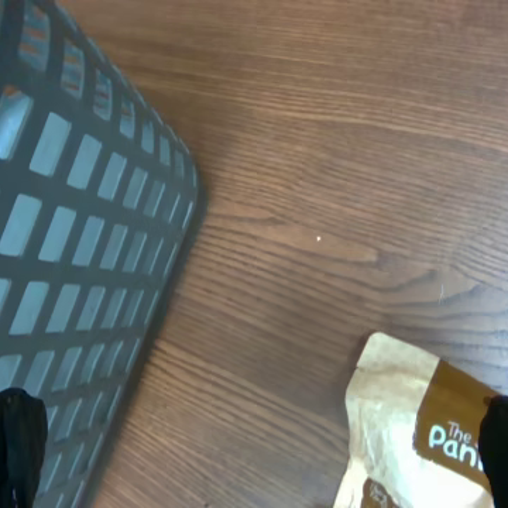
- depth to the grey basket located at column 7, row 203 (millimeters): 180
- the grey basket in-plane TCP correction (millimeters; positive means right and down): [-98, -11]
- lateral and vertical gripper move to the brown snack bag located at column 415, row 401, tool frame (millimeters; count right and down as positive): [91, 118]
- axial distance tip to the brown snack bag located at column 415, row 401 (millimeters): 127
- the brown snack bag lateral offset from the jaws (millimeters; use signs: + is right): 91
